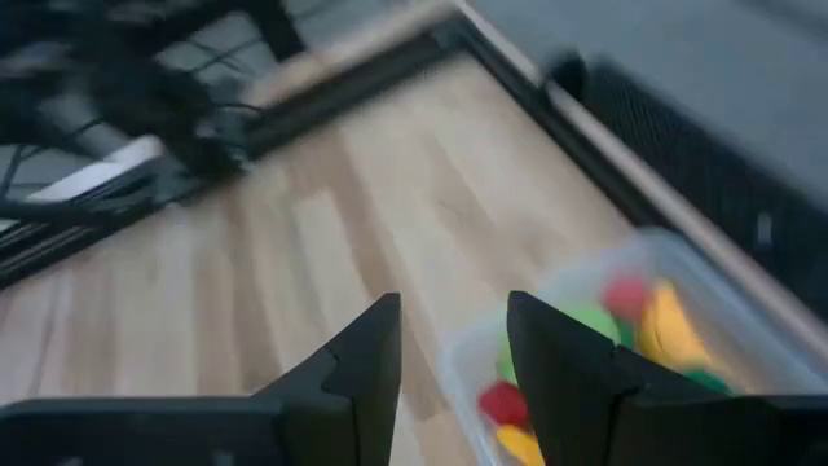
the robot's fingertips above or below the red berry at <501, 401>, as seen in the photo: Above.
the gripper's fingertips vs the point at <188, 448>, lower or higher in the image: Higher.
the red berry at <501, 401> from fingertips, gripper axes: 43 mm to the right, 136 mm down, 117 mm forward.
